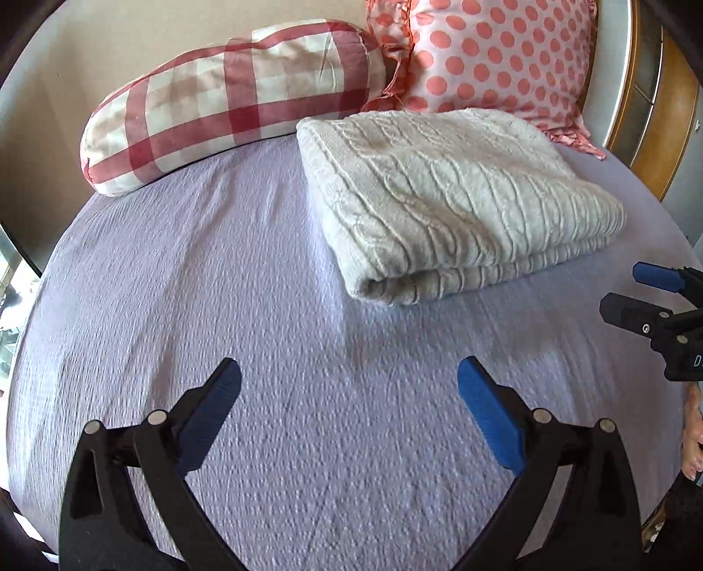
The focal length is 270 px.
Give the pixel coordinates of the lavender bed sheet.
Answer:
[220,308]

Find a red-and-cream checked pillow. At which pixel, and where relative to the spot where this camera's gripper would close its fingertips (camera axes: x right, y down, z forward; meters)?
(229, 97), offset (-0.130, -0.239, 0.081)

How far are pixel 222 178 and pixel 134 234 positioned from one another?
109mm

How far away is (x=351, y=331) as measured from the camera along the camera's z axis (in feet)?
0.460

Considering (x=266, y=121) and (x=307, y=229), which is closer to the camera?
(x=307, y=229)

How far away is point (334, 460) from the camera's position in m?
0.102

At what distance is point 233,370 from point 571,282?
0.227 m

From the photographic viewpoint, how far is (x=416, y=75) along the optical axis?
0.263 meters

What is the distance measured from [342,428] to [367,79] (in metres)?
0.342

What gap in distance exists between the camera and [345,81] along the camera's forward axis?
0.791 feet

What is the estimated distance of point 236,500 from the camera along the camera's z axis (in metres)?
0.088

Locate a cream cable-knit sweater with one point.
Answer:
(448,198)

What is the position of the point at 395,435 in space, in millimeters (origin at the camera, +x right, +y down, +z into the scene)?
(20, 67, 108)

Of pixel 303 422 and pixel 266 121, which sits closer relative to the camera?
pixel 303 422

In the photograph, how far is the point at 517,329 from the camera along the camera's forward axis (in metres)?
0.138

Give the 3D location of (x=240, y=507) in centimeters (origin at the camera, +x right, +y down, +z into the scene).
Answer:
(-5.2, 10.1, 8.6)

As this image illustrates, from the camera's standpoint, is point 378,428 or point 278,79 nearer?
point 378,428

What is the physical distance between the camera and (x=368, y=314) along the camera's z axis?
0.146 meters

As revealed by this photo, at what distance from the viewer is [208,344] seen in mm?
135

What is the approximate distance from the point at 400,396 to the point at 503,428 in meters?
0.061
